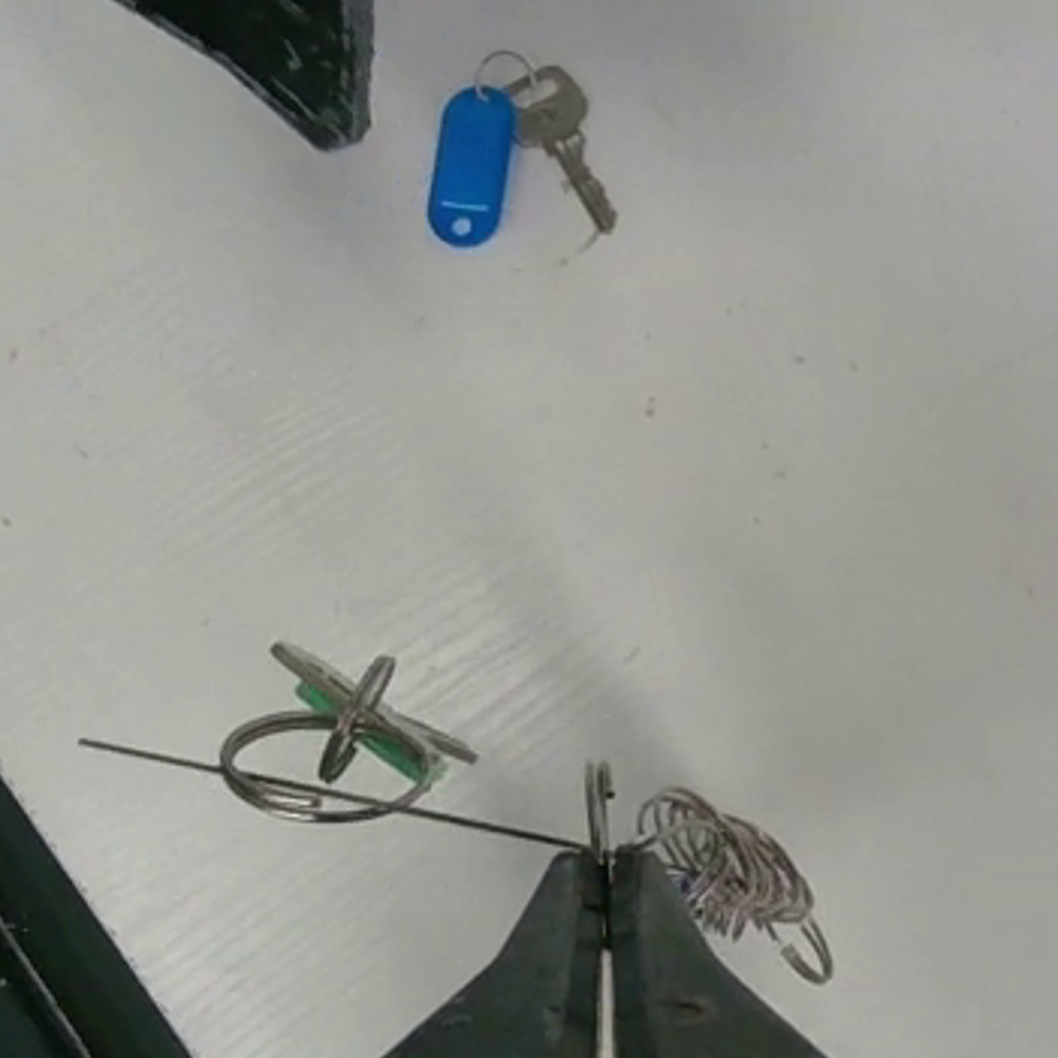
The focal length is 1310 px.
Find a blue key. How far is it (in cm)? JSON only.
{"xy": [471, 170], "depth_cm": 37.8}
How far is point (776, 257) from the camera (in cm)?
39.0
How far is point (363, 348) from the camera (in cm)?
38.2
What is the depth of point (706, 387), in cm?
38.7
